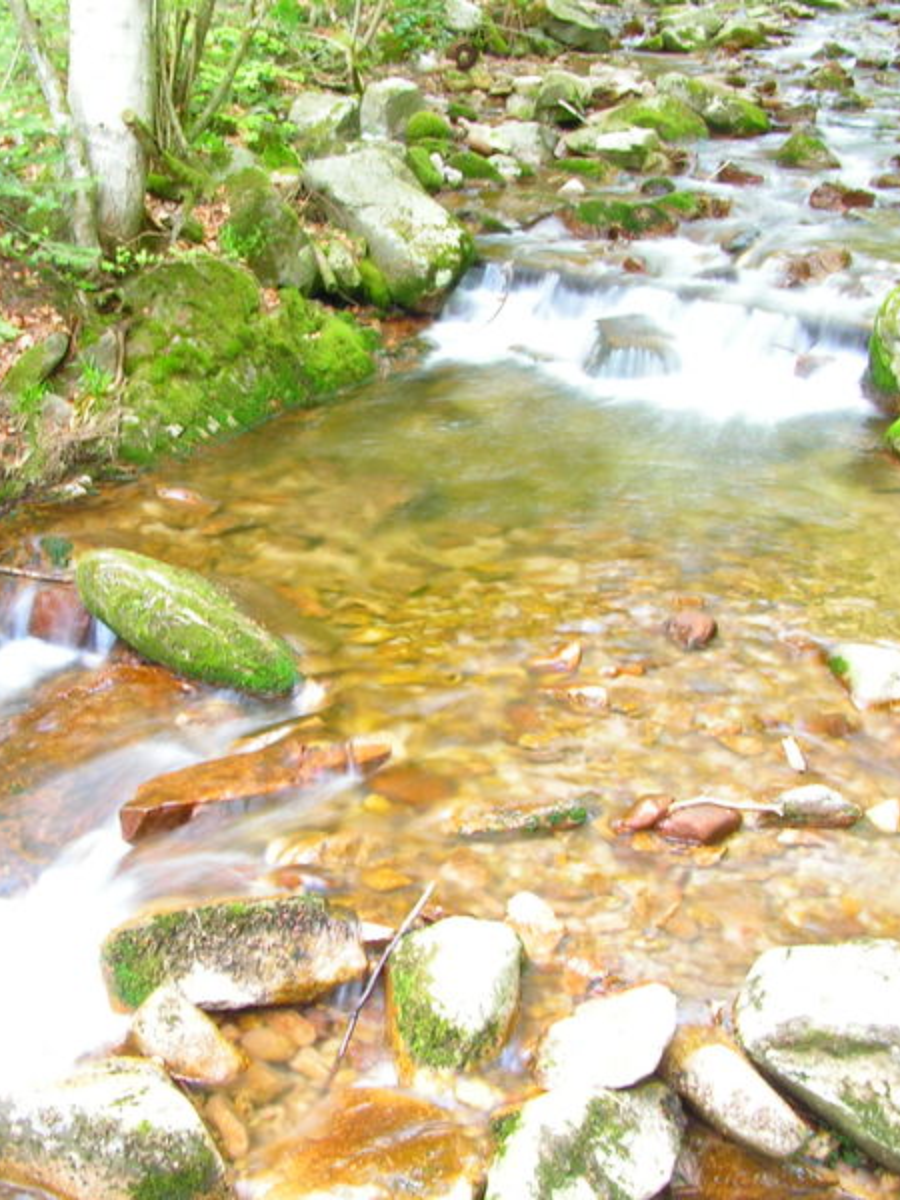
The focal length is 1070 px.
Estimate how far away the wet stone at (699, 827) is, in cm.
461.3
